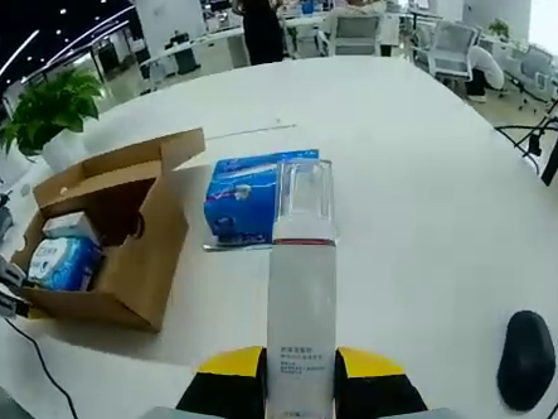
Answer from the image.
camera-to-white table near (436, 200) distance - 30.6 centimeters
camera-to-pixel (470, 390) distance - 14.4 centimeters
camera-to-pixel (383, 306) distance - 22.3 centimeters
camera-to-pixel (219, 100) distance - 69.5 centimeters
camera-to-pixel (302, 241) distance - 9.8 centimeters
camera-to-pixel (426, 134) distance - 42.3 centimeters
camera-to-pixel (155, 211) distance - 26.4 centimeters
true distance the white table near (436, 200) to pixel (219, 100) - 61.4 centimeters
